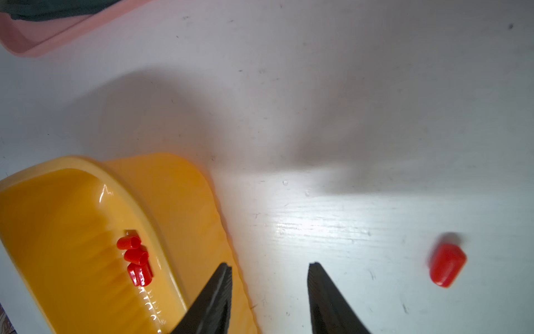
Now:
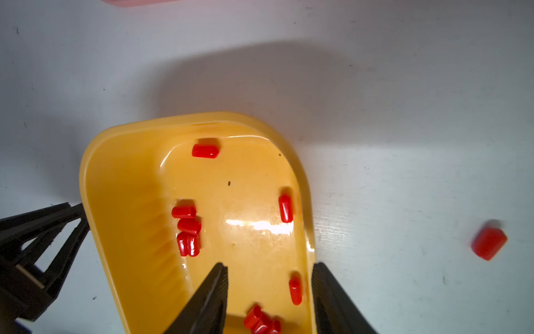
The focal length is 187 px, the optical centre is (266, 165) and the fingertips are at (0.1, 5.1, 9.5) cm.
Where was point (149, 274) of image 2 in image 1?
[103, 308]
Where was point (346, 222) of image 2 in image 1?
[279, 244]
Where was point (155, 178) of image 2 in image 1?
[96, 212]
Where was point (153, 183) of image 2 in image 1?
[95, 217]
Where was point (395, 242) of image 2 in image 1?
[337, 264]
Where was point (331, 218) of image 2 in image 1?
[262, 240]
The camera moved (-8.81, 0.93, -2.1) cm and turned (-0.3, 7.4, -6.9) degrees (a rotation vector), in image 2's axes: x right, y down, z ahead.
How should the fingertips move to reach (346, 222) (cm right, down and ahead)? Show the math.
Match in image 1: (279, 244)
Lens distortion: small
Corrected for the turn = (279, 244) rotated by (0.3, -7.4, 6.9) degrees = (245, 243)
Shift in x = 245 - 346 = -101 px
Pixels from centre = 245 - 266 = -21 px
Depth = (focal length × move right - pixels from centre × move ahead) / shift = (187 × (-8.81) - (-21) × (-2.1)) / (-101) = (-1647.47 - 44.1) / (-101) = -1691.57 / (-101) = 16.7 cm
Right of the camera ≈ 7.2 cm
Down from the camera ≈ 4.7 cm
From the fingertips = (right, down, depth) - fingertips = (7.2, 4.7, 16.7) - (0.1, 5.1, 9.5) = (7.1, -0.4, 7.2) cm
Between the fingers? no
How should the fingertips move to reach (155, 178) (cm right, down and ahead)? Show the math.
Match in image 1: (96, 212)
Lens distortion: small
Corrected for the turn = (96, 212) rotated by (0.3, -7.4, 6.9) degrees = (41, 192)
Shift in x = 41 - 155 = -114 px
Pixels from centre = 41 - 266 = -225 px
Depth = (focal length × move right - pixels from centre × move ahead) / shift = (187 × (-8.81) - (-225) × (-2.1)) / (-114) = (-1647.47 - 472.5) / (-114) = -2119.97 / (-114) = 18.6 cm
Right of the camera = (x - centre x) × depth / focal length = (155 - 266) × 18.6 / 187 = -11.0 cm
Down from the camera = (y - centre y) × depth / focal length = (178 - 165) × 18.6 / 187 = 1.3 cm
From the fingertips = (right, down, depth) - fingertips = (-11.0, 1.3, 18.6) - (0.1, 5.1, 9.5) = (-11.1, -3.8, 9.1) cm
Between the fingers? no
